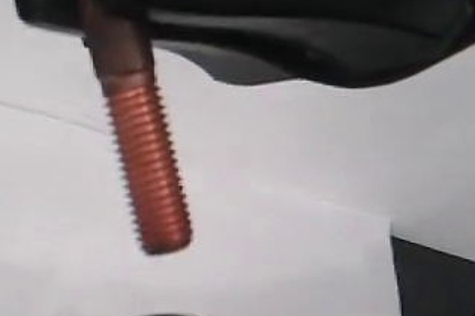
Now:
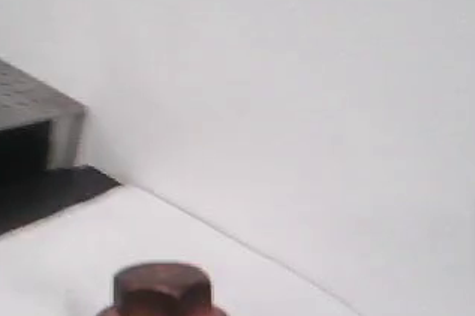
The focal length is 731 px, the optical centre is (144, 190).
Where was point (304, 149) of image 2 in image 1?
out of view
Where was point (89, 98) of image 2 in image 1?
out of view
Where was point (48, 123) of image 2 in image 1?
out of view
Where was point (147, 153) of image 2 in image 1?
out of view
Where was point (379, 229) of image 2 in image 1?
hidden
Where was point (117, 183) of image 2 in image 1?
out of view
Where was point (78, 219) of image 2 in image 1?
out of view
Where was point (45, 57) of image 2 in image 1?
out of view
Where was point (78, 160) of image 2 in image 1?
out of view
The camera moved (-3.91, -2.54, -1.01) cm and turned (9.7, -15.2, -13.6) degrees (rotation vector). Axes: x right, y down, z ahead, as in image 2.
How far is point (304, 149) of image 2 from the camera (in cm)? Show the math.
In image 1: out of view, so can't triangulate
Depth by eye ≈ 78.8 cm
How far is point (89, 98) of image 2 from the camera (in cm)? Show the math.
In image 1: out of view, so can't triangulate
Depth by eye ≈ 95.0 cm
